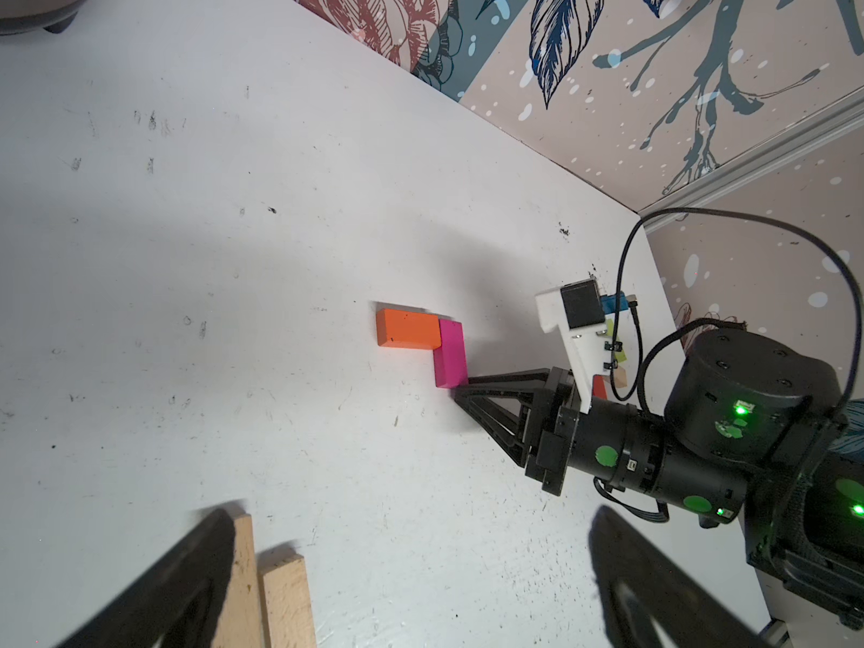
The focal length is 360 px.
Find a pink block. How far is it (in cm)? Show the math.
Pixel: (450, 354)
Endpoints: (447, 320), (452, 387)
Size in pixels = sqrt((452 - 447)^2 + (387 - 320)^2) = 67 px
Real size: about 5.9 cm
Distance from the camera = focal length * real size / size in pixels = 360 * 5.9 / 67 = 31.7 cm
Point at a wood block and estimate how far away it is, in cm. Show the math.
Pixel: (288, 597)
Endpoints: (265, 605), (310, 601)
Size in pixels = sqrt((310 - 265)^2 + (605 - 601)^2) = 45 px
Real size: about 2.5 cm
Distance from the camera = focal length * real size / size in pixels = 360 * 2.5 / 45 = 20.0 cm
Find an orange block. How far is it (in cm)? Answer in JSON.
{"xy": [406, 329], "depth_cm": 32.0}
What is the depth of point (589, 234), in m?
0.636
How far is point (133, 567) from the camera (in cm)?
18.9
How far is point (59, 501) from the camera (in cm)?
18.1
